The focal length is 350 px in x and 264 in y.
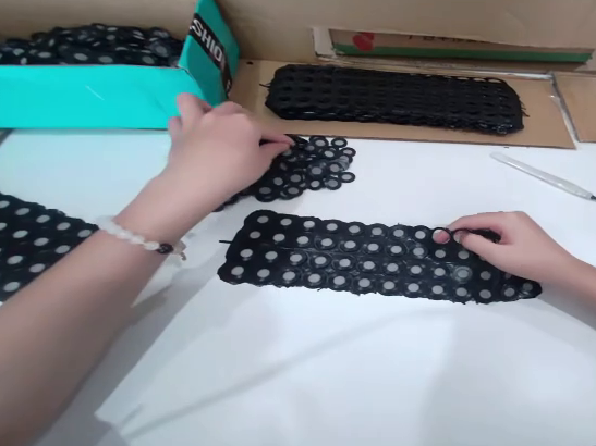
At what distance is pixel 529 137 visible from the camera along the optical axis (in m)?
0.381

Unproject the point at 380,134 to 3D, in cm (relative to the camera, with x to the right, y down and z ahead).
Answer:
(9.7, -14.6, 42.2)

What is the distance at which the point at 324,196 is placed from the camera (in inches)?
15.27

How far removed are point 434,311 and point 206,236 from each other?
234mm

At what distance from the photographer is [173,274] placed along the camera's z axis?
37.2 cm

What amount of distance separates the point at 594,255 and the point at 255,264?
339mm

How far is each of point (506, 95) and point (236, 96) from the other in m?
0.343

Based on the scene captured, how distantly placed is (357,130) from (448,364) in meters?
0.349

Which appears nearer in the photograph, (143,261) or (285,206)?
(143,261)

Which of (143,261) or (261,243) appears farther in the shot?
(261,243)

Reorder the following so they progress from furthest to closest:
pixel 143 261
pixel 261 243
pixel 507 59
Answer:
pixel 507 59, pixel 261 243, pixel 143 261

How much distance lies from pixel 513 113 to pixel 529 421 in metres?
0.426

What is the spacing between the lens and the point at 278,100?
17.58 inches

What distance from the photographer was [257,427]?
28.0 centimetres

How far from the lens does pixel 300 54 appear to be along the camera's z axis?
0.498m

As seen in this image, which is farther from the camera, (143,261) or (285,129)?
(285,129)

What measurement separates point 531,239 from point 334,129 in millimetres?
289

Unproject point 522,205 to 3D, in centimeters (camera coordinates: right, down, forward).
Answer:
(23.9, -2.6, 33.4)

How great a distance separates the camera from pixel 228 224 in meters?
0.391

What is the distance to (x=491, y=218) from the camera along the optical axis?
10.98 inches

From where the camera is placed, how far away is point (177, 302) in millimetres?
356

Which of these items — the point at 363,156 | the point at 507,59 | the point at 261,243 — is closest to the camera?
the point at 261,243

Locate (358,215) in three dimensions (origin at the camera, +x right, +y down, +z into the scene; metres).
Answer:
(0.061, -0.010, 0.367)
